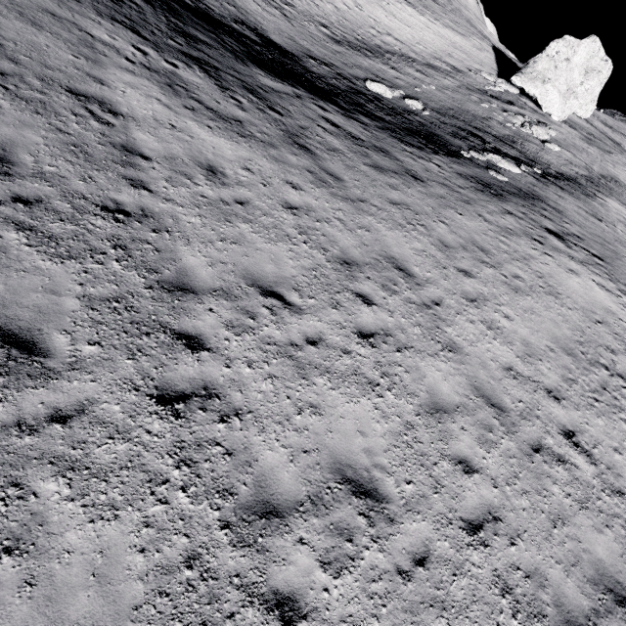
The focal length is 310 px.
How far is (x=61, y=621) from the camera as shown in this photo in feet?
11.1

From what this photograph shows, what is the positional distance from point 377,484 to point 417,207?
9164mm

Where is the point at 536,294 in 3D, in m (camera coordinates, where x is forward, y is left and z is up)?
(10.61, -7.58, 0.61)

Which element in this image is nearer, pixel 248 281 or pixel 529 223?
pixel 248 281

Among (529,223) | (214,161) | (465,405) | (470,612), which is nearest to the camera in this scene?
(470,612)

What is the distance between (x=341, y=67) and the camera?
20750 mm

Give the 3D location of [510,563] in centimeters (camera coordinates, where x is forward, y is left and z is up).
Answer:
(570, -359, -457)

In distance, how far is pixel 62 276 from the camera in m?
5.23

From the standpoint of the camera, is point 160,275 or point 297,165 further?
point 297,165

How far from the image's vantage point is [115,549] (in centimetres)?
382

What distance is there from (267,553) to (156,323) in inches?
157

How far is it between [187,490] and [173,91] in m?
11.1

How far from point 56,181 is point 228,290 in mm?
3932

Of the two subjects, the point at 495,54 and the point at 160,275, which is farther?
the point at 495,54

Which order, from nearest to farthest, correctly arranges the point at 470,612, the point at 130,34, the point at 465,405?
the point at 470,612
the point at 465,405
the point at 130,34

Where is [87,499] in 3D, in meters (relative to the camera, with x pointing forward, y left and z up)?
(3.95, 2.84, -2.35)

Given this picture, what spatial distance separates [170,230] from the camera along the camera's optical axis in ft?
21.9

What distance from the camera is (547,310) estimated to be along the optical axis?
10383 millimetres

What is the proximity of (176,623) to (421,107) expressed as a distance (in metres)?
25.5

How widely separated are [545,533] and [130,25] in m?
19.0

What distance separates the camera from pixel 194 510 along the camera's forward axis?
433 cm

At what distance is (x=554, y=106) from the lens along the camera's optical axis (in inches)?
1227

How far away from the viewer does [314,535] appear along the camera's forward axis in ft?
15.6
